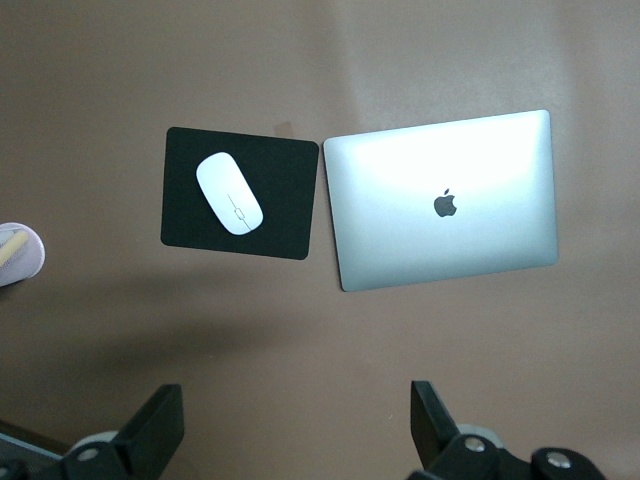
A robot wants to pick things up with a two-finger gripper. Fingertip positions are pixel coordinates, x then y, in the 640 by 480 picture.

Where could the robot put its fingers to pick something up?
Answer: [[206, 207], [255, 179]]

